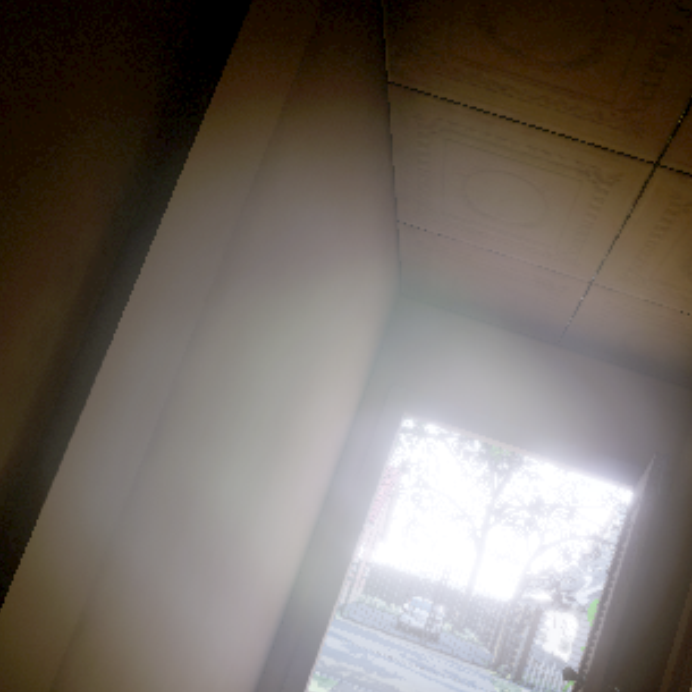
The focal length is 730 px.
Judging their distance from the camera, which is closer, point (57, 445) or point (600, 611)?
point (57, 445)

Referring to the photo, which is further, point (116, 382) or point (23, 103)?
point (116, 382)

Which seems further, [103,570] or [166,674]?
[166,674]

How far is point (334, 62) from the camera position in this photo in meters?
2.24

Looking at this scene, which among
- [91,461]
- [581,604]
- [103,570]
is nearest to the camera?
[91,461]

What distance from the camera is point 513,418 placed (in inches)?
168

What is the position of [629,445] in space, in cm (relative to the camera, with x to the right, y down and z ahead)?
(168, 58, 415)

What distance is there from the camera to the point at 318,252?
2614 mm

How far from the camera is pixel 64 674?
1.60 m

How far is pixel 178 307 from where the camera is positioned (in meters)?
1.56

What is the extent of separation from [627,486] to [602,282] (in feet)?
4.43

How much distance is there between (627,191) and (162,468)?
201 cm

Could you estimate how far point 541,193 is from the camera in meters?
3.05

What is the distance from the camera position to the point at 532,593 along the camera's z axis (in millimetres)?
34562

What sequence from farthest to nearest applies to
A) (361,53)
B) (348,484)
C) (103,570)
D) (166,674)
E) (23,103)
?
(348,484)
(361,53)
(166,674)
(103,570)
(23,103)

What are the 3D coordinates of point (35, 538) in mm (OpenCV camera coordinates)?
(-532, 334, 1259)

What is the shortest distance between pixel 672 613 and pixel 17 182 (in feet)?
10.8

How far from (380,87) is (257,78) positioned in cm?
121

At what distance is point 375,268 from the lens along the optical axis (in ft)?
11.9

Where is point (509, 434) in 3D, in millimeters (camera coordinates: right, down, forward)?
(972, 525, 4240)

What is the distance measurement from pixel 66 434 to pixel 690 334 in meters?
3.24

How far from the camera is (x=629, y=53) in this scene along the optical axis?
2.24 metres

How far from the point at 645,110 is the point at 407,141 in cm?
99
